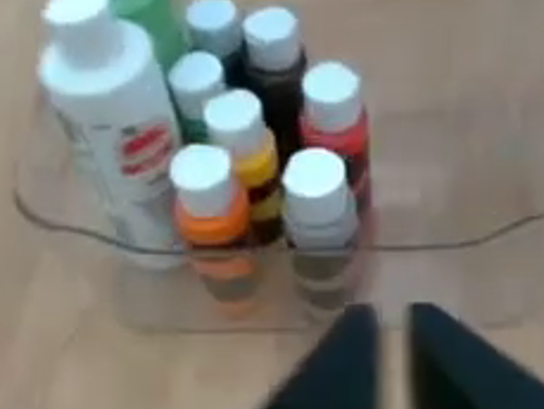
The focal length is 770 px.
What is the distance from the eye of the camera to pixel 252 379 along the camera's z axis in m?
0.389

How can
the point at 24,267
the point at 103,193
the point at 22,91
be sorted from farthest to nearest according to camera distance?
the point at 22,91, the point at 24,267, the point at 103,193

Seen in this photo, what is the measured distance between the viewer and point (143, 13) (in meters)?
0.352

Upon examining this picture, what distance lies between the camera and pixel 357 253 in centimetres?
34.3

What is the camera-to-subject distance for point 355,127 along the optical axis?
1.205ft

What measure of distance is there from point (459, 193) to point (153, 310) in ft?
0.607

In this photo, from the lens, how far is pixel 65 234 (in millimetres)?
442

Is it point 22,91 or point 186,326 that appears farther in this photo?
point 22,91

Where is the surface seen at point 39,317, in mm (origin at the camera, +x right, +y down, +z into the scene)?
(-126, 61, 426)

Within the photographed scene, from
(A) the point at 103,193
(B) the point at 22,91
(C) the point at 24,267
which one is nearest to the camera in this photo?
(A) the point at 103,193

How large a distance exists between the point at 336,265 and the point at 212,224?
59 millimetres

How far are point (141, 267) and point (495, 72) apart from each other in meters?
0.263

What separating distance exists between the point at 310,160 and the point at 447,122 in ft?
0.573

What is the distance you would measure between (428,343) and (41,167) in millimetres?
343

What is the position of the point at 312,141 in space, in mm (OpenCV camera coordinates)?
(20, -30, 371)

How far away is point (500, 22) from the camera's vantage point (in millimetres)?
528

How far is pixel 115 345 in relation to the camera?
1.346 ft

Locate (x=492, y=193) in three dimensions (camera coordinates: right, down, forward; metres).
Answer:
(0.128, -0.006, 0.439)

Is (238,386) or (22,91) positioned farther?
(22,91)

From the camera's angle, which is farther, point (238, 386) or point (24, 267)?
point (24, 267)

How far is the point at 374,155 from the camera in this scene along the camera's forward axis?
468 millimetres

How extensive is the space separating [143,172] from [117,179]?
0.013m

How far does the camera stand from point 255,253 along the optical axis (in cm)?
36.2
